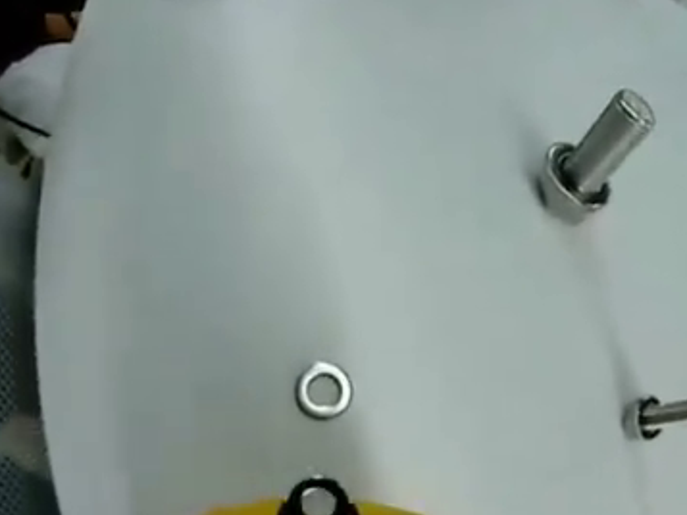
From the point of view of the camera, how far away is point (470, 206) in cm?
16.8

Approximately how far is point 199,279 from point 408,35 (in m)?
0.189

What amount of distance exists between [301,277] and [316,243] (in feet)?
0.050

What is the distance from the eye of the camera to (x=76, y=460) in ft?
0.375

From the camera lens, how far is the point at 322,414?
5.07 inches

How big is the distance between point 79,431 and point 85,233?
8.6cm

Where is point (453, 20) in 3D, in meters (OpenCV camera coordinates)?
(0.076, -0.162, 0.236)

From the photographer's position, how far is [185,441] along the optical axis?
0.400ft

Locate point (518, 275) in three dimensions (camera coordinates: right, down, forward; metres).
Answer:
(0.071, 0.005, 0.156)

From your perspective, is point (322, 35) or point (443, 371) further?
point (322, 35)

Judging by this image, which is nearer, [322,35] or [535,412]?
[535,412]

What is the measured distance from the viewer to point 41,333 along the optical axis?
0.439 feet

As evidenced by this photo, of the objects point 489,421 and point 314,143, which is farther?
point 314,143

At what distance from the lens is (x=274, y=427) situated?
0.126m

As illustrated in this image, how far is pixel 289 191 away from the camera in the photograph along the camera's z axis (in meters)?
0.166

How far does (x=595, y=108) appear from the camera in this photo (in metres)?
0.212

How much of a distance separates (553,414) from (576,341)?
0.032 m

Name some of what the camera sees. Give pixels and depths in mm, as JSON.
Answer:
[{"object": "worktop", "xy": [193, 204], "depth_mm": 162}, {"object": "washer", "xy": [316, 506], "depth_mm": 114}]
